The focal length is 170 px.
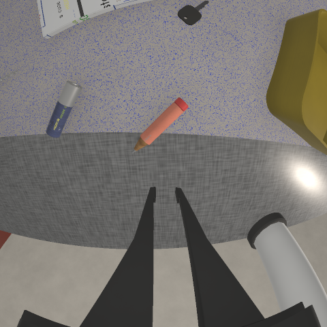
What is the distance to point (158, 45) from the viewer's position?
0.524ft

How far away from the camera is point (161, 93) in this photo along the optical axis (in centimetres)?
18.4

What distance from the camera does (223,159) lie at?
224 mm

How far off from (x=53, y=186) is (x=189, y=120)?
22.4 cm

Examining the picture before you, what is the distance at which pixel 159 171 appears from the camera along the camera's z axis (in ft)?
0.741

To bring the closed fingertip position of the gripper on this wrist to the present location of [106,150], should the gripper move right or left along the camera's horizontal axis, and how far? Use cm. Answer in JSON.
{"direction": "left", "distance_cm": 7.5}

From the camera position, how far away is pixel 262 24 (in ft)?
0.480

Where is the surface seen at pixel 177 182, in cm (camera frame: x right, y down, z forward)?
(1.9, 2.6, 23.4)

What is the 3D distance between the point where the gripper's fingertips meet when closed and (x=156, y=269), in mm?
343

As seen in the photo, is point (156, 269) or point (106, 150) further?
point (156, 269)

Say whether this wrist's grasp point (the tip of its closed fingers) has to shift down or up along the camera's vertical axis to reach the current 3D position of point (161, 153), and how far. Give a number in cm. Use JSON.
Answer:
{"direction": "up", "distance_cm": 3.6}

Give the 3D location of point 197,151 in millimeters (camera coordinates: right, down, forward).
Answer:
(44, -15, 217)

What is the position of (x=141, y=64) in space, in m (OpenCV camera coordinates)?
(-0.022, -0.112, 0.168)

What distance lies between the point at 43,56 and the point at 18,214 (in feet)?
1.024

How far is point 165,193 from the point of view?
0.242 m

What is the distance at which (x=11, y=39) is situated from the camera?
0.406 feet

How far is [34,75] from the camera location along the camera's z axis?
156mm

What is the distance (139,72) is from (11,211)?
0.371m

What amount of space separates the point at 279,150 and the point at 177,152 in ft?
0.540

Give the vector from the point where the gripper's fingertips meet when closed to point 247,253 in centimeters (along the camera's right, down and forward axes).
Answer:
(24.7, 23.1, 25.5)

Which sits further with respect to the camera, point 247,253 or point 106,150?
point 247,253

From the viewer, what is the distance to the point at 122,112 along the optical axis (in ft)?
0.624

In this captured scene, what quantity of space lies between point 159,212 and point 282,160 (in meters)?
0.217

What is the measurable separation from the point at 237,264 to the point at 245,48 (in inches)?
18.62
